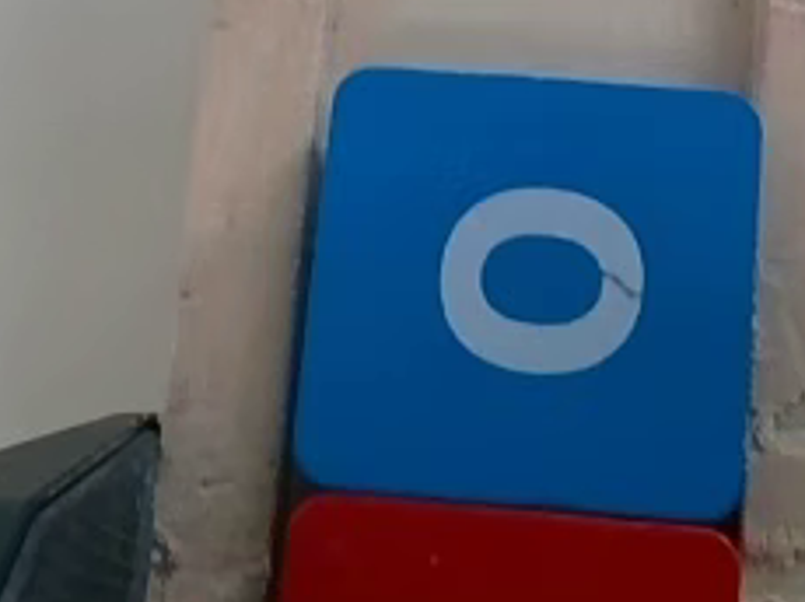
Am I right that the blue block is wider than 2 centimetres?
Answer: yes
